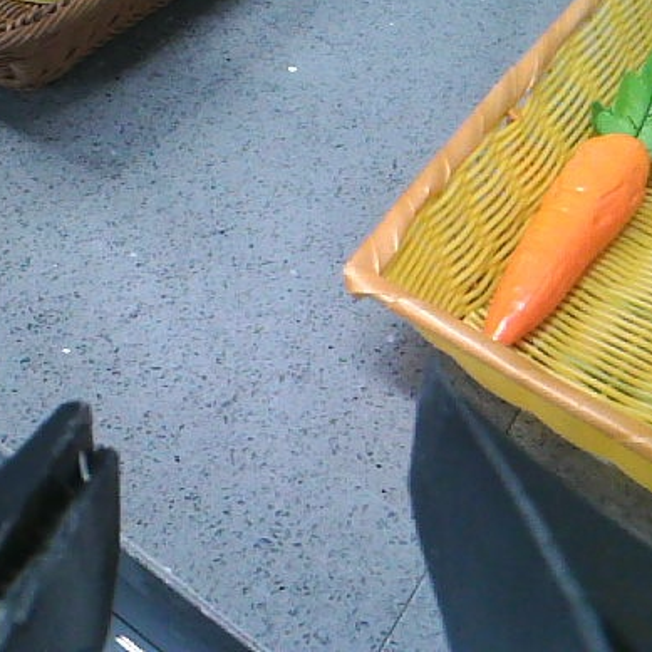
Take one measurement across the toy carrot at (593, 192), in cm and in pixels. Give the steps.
Real size ≈ 3.7 cm
Edges: (561, 173), (631, 216)
Size in pixels = √((631 − 561)² + (216 − 173)²) = 82 px
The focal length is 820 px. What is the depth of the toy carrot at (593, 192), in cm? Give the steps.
Distance from the camera = focal length × real size / size in pixels = 820 × 3.7 / 82 = 37.0 cm
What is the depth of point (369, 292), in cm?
30.4
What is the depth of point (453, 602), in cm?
9.8
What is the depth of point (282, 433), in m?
0.342
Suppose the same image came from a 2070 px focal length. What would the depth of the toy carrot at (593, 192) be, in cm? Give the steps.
Distance from the camera = focal length × real size / size in pixels = 2070 × 3.7 / 82 = 93.4 cm
